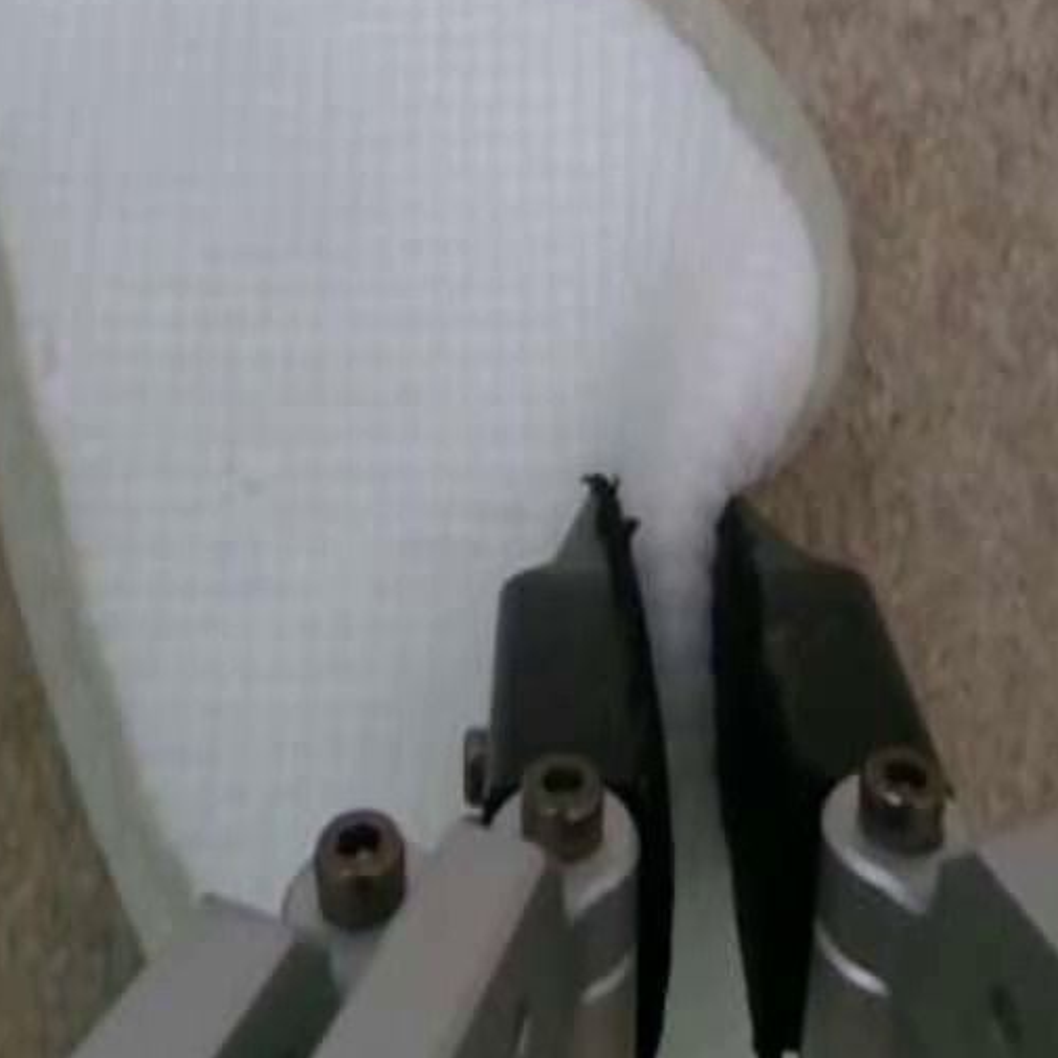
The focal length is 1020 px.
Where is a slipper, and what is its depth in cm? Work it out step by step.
Pixel: (367, 325)
Endpoints: (15, 582), (847, 332)
Apparent size = sqrt((847 - 15)^2 + (582 - 332)^2) = 869 px
Physical size ≈ 12.4 cm
Depth = focal length * physical size / apparent size = 1020 * 12.4 / 869 = 14.6 cm
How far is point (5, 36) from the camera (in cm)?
16.7
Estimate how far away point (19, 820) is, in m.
0.140
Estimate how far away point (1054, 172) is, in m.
0.169
